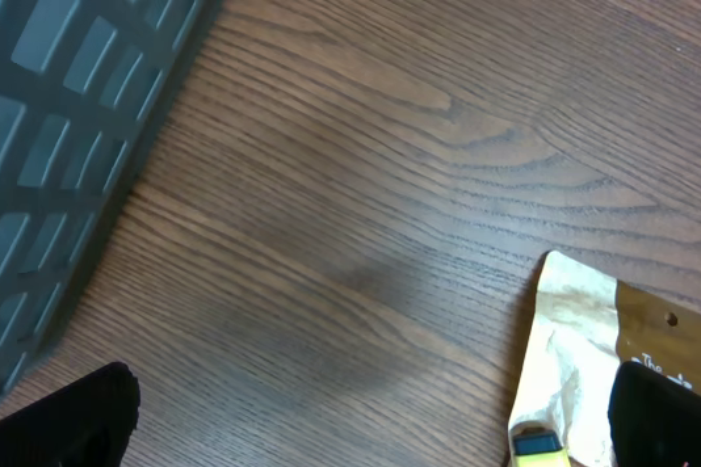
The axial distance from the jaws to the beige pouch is 0.112 meters.
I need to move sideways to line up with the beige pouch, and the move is 0.128 meters to the right.
